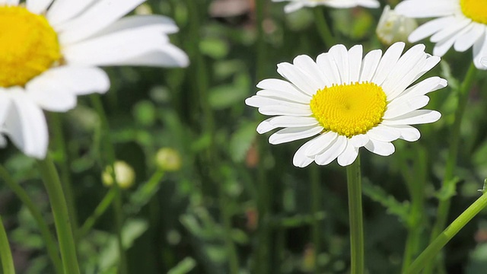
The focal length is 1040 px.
the white daisy flower located at (348,101) longest visible dimension (cm): 4.0
true length of the yellow pollen disc located at (349,107) (cm): 1.5
the curved petal located at (27,126) width estimate (cm): 0.7
estimated width of the white petal located at (116,46) (cm): 0.5
length estimate for the white petal located at (116,46) (cm): 1.9
which farther the curved petal located at (27,126) vs the white daisy flower located at (348,101): white daisy flower
